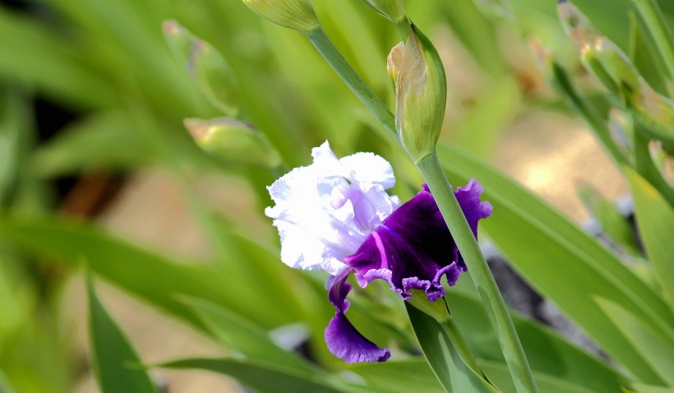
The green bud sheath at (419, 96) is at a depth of 52.6 cm.
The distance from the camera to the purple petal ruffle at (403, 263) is 55.1 cm.
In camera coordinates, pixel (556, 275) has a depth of 77.1 cm.
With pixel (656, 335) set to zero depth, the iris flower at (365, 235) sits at -18.9 cm.
